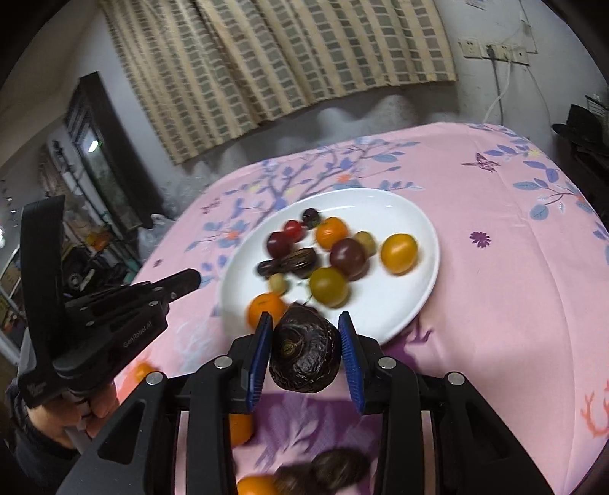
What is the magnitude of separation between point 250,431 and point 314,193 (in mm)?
364

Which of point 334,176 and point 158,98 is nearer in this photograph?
point 334,176

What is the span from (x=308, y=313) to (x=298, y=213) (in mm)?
251

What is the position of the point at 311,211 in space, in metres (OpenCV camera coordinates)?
(0.008, -0.068, 0.326)

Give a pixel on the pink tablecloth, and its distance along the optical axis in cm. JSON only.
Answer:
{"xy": [495, 305], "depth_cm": 15.9}

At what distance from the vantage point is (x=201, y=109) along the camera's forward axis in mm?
773

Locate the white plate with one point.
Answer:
[399,315]

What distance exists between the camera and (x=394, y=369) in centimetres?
7.1

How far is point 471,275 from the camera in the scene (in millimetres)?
192

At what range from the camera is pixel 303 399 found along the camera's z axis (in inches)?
6.98

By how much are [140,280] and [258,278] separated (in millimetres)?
355

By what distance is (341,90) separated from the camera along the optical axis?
26.71 inches

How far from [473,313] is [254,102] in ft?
3.150

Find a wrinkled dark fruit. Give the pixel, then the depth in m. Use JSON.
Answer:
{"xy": [305, 351], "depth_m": 0.102}

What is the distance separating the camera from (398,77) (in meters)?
0.539

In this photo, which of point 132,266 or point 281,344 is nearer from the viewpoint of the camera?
point 281,344

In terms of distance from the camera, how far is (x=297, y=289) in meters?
0.266

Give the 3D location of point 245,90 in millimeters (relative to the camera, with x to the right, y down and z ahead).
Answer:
(-232, -646, 703)

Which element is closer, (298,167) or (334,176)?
(334,176)

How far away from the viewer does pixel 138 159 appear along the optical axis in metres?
1.188
